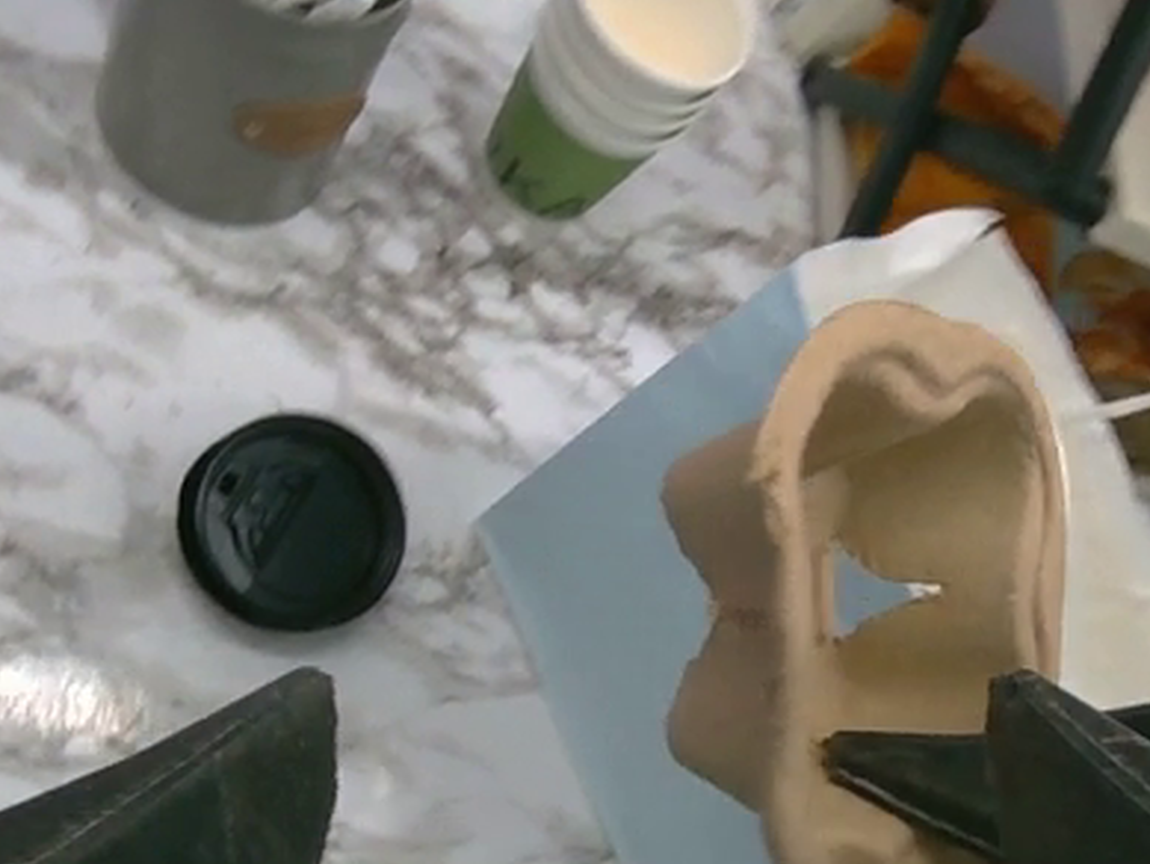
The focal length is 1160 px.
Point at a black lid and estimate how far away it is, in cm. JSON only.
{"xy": [294, 528], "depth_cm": 49.5}
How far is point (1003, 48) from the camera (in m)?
0.83
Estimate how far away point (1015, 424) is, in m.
0.23
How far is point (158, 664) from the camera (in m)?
0.48
